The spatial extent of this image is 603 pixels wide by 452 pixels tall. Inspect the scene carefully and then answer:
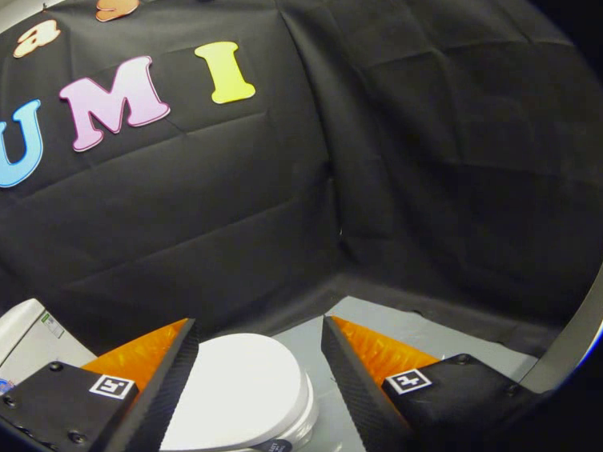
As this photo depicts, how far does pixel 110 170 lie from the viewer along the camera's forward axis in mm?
647

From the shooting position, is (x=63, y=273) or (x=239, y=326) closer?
(x=63, y=273)

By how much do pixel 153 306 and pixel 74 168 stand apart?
0.610 m

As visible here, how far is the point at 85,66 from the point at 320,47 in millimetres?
913

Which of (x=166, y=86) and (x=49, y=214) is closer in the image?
(x=49, y=214)

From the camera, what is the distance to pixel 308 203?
102.1 centimetres

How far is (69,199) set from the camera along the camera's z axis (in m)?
0.587

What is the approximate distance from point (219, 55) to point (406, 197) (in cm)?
89.9

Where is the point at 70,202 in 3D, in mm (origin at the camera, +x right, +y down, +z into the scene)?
(-722, -80, 591)

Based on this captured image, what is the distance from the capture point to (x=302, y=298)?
3.525 feet

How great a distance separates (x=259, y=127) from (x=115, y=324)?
986 mm

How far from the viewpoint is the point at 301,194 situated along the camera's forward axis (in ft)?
3.272

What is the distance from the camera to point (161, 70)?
2.185 feet

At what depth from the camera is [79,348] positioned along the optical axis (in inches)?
13.96

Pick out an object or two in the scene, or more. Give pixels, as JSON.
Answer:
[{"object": "small dark tag", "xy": [273, 447]}]

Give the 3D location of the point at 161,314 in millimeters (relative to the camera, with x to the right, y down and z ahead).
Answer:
(-489, 374, 799)

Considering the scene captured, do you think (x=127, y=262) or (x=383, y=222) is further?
(x=383, y=222)

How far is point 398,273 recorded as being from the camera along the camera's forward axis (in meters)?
0.966
